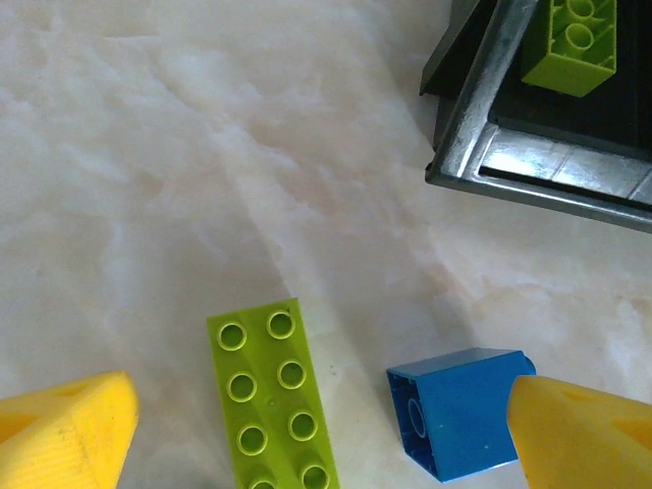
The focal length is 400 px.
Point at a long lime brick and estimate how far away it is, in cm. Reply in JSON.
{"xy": [270, 402], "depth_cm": 12.6}
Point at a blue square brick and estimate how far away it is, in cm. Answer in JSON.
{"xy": [457, 413], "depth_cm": 12.4}
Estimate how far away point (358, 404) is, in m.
0.150
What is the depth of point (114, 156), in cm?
15.9
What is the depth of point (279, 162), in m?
0.167
